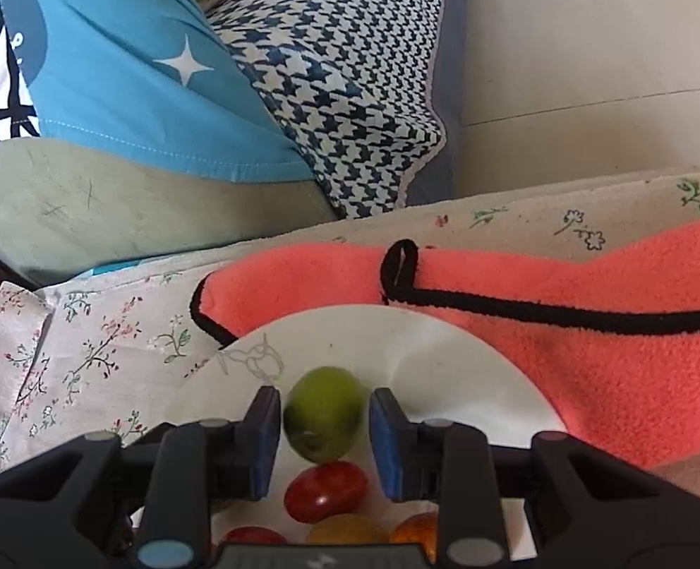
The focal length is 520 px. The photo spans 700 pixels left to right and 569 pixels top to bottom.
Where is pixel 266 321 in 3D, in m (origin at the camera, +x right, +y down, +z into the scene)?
(-0.037, 0.016, 0.229)

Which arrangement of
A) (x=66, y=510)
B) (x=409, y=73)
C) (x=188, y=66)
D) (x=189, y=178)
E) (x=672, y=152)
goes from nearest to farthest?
1. (x=66, y=510)
2. (x=188, y=66)
3. (x=189, y=178)
4. (x=409, y=73)
5. (x=672, y=152)

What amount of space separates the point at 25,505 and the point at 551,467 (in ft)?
0.264

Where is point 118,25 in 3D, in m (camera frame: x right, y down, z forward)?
(-0.111, -0.126, 0.215)

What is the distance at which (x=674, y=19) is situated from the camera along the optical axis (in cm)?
68.0

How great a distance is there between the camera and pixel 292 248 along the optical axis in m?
0.246

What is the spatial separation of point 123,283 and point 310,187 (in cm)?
15.3

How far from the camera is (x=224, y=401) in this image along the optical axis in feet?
0.714

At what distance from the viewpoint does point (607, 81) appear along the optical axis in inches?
26.87

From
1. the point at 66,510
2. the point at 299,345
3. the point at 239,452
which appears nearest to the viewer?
the point at 66,510

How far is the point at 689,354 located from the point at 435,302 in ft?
0.293

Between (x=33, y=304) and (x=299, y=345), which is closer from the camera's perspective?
(x=299, y=345)

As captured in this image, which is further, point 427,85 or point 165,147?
point 427,85

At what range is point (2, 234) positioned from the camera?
38.0 cm

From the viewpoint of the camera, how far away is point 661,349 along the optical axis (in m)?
0.120

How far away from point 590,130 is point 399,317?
603mm

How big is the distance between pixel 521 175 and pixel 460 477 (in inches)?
25.62

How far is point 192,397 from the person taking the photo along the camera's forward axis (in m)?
0.225

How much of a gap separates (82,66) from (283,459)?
0.689 feet

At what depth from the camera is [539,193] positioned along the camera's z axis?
0.761 feet

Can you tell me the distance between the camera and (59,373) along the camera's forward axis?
342mm

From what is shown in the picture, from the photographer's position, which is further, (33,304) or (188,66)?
(33,304)

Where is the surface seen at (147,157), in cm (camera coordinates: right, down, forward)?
(-11.1, -7.0, 26.7)
